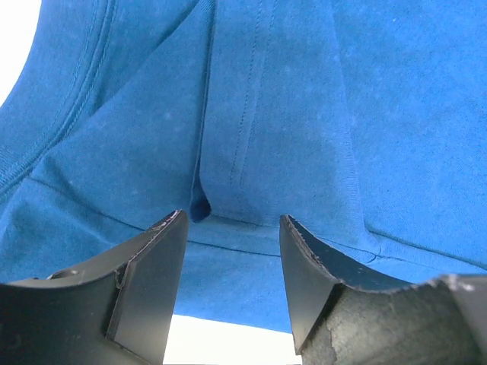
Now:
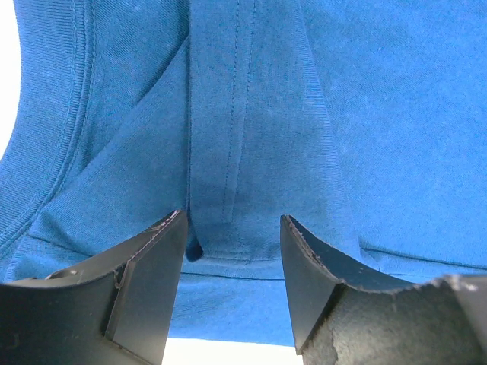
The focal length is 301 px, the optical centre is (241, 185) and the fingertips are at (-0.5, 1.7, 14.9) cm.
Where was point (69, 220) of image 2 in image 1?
[74, 167]
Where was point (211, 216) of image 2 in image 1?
[219, 175]
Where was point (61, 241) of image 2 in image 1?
[63, 188]
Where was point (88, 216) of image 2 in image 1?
[94, 164]
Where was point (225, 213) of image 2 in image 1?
[234, 175]
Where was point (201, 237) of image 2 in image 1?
[209, 195]
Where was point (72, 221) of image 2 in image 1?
[77, 169]
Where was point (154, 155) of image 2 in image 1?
[170, 103]
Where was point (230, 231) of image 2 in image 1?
[238, 193]
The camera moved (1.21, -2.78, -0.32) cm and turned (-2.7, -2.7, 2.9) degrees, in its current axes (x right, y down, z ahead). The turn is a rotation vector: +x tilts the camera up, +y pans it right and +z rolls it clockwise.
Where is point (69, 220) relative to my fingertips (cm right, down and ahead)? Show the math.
Match in image 1: (74, 167)
Lens distortion: small
Corrected for the turn = (74, 167) rotated by (2.7, 2.7, -2.9) degrees = (91, 161)
Disparity in y = 161 - 220 = -59 px
Pixels from centre = 161 - 185 = -24 px
Depth = (focal length * move down - pixels from centre * move ahead) / disparity = (301 * (-2.78) - (-24) * (-0.32)) / (-59) = (-836.78 - 7.68) / (-59) = -844.46 / (-59) = 14.3 cm
Right of the camera = (x - centre x) * depth / focal length = (69 - 241) * 14.3 / 301 = -8.2 cm
Down from the camera = (y - centre y) * depth / focal length = (220 - 185) * 14.3 / 301 = 1.7 cm
Offset = (right, down, depth) - fingertips = (-8.2, 1.7, 14.3) - (-0.5, 1.7, 14.9) = (-7.7, 0.0, -0.6) cm
If I closed now, would that point be between the fingertips? no
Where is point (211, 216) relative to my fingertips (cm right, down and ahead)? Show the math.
Match in image 1: (219, 175)
Lens distortion: small
Corrected for the turn = (219, 175) rotated by (2.7, 2.7, -2.9) degrees = (232, 162)
Disparity in y = 162 - 216 = -54 px
Pixels from centre = 162 - 185 = -23 px
Depth = (focal length * move down - pixels from centre * move ahead) / disparity = (301 * (-2.78) - (-23) * (-0.32)) / (-54) = (-836.78 - 7.36) / (-54) = -844.14 / (-54) = 15.6 cm
Right of the camera = (x - centre x) * depth / focal length = (211 - 241) * 15.6 / 301 = -1.6 cm
Down from the camera = (y - centre y) * depth / focal length = (216 - 185) * 15.6 / 301 = 1.6 cm
Offset = (right, down, depth) - fingertips = (-1.6, 1.6, 15.6) - (-0.5, 1.7, 14.9) = (-1.1, -0.1, 0.7) cm
If I closed now, would that point be between the fingertips? maybe
